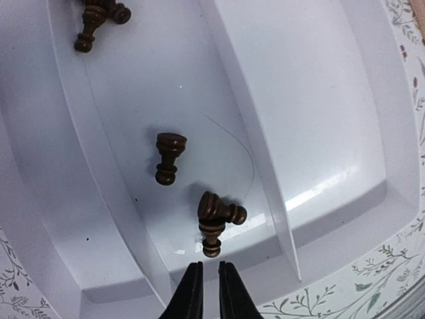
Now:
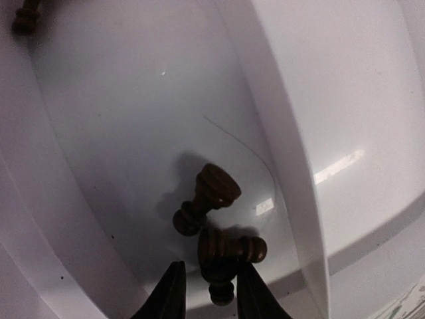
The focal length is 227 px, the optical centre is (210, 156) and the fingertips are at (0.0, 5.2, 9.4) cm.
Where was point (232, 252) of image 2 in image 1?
[222, 212]
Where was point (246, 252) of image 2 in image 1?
[231, 214]
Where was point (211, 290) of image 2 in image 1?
[204, 243]
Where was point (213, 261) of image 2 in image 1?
[208, 215]
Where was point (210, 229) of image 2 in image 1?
[210, 192]
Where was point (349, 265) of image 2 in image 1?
[317, 238]
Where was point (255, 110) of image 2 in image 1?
[239, 112]
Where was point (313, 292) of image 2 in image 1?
[287, 255]
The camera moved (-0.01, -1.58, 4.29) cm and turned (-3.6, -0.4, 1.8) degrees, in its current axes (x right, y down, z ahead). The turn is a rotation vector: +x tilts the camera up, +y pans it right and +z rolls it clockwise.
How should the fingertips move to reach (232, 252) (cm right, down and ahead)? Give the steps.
Match in image 1: (222, 212)
Lens distortion: too large to triangulate
Depth: about 8.5 cm
Right of the camera: about 0.9 cm
Down from the camera: about 3.8 cm
Offset = (right, down, depth) - fingertips = (0.9, 3.8, 8.5) - (0.0, 5.2, 9.4) = (0.9, -1.4, -0.9) cm
Between the fingers? maybe
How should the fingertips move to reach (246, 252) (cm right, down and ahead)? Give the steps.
Match in image 1: (231, 214)
Lens distortion: too large to triangulate
Depth: about 8.6 cm
Right of the camera: about 1.4 cm
Down from the camera: about 3.9 cm
Offset = (right, down, depth) - fingertips = (1.4, 3.9, 8.6) - (0.0, 5.2, 9.4) = (1.4, -1.3, -0.8) cm
Between the fingers? maybe
